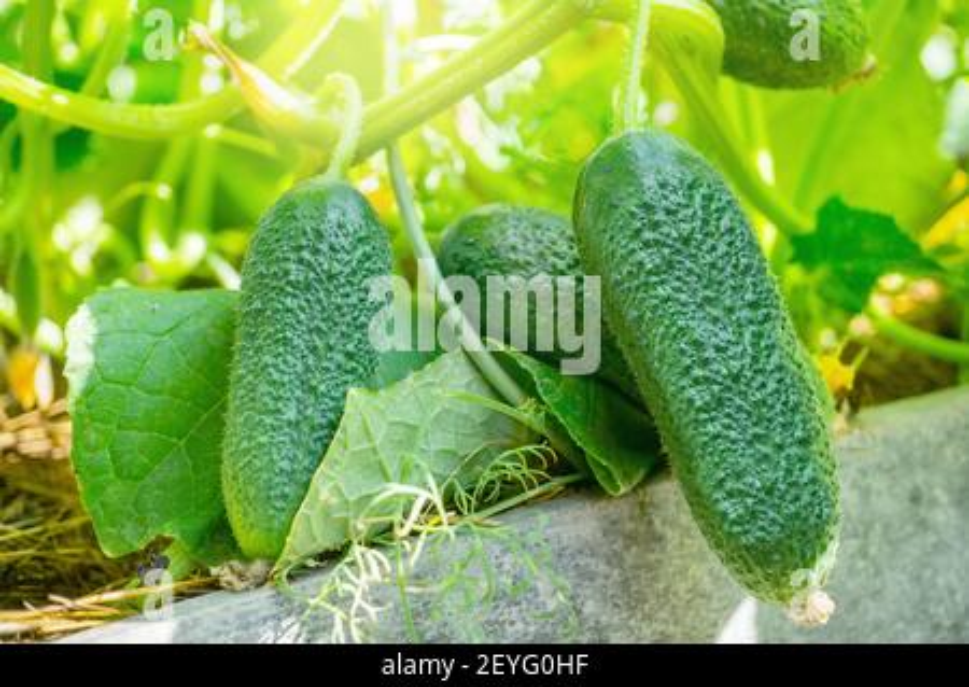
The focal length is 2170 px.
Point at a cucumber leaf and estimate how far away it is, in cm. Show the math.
Position in the image: (160, 414)
Opposite edges: (121, 552), (194, 293)
Span in pixels = sqrt((194 - 121)**2 + (552 - 293)**2) = 269 px
Physical span ~ 6.4 cm
Distance = focal length * physical span / span in pixels = 2170 * 6.4 / 269 = 51.6 cm
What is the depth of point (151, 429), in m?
0.516
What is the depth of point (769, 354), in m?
0.494
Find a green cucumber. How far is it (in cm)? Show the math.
Position in the image: (713, 360)
Opposite edges: (623, 136), (817, 619)
Span in pixels = sqrt((817 - 623)**2 + (619 - 136)**2) = 521 px
Physical span ~ 11.8 cm
Distance = focal length * physical span / span in pixels = 2170 * 11.8 / 521 = 49.1 cm
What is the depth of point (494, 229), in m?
0.560
